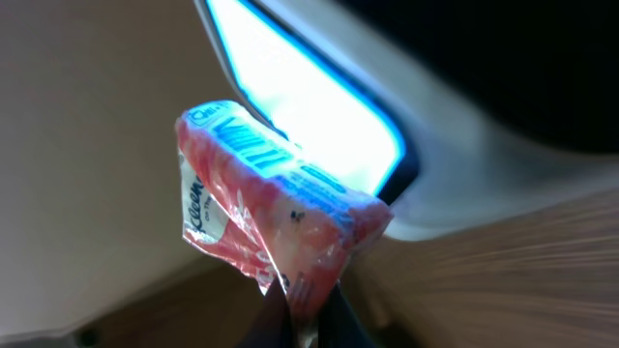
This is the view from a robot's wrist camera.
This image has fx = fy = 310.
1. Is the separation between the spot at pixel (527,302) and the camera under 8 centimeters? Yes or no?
no
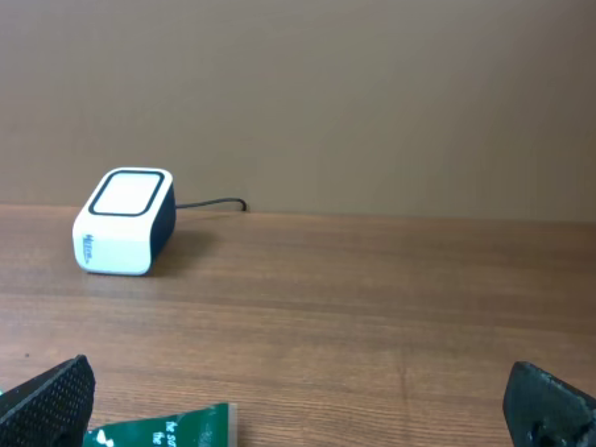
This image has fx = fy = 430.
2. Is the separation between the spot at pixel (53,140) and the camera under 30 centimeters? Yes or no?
no
